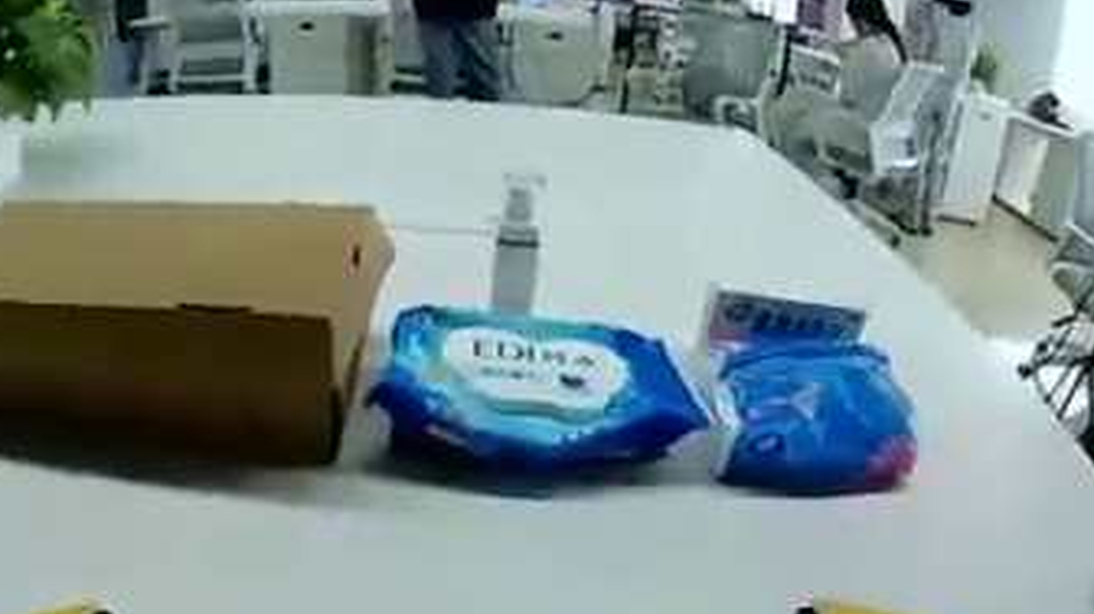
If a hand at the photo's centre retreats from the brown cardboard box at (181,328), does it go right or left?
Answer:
Right
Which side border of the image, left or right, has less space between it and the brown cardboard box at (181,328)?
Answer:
Left
